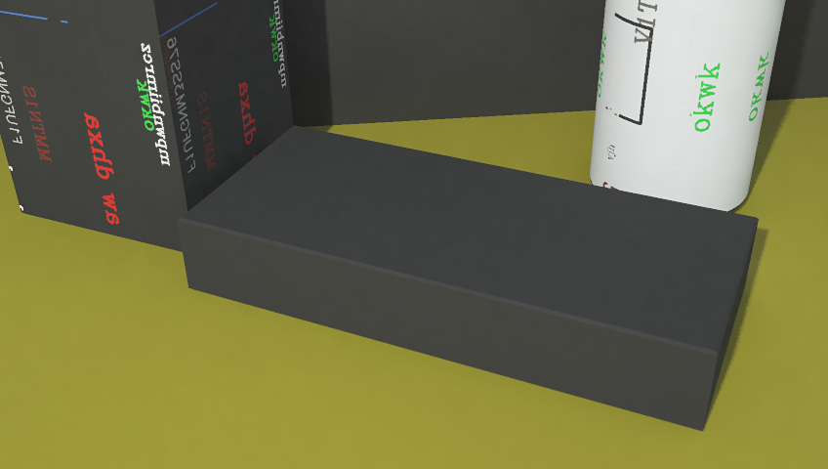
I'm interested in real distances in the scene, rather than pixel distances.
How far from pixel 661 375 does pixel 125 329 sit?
0.486 ft

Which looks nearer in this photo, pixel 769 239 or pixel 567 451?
pixel 567 451

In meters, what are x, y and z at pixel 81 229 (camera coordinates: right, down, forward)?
(-0.110, -0.002, 0.326)

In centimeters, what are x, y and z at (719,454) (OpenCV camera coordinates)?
(7.3, 5.3, 23.6)

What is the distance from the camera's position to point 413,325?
264mm

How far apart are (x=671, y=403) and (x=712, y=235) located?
0.054 meters

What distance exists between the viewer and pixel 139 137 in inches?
11.56

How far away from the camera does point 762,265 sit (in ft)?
0.991

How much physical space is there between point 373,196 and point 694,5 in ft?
0.350

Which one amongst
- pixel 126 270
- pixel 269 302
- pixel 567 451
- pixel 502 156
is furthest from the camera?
pixel 502 156

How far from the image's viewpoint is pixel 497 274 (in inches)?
10.08

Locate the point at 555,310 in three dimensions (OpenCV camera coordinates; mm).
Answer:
(35, 19, 243)

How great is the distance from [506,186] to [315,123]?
4.61 inches

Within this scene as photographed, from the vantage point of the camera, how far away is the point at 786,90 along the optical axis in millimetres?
399

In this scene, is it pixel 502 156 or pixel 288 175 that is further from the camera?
pixel 502 156

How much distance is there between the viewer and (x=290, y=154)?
0.313 metres

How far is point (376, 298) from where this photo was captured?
26.5cm

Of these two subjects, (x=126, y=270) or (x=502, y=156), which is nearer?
(x=126, y=270)

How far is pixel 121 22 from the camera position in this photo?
274 millimetres

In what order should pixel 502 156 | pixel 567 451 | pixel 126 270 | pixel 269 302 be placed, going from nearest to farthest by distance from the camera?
pixel 567 451 → pixel 269 302 → pixel 126 270 → pixel 502 156

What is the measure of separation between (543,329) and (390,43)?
163 mm

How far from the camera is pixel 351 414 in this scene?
249 millimetres

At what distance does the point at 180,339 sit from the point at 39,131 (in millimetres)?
88
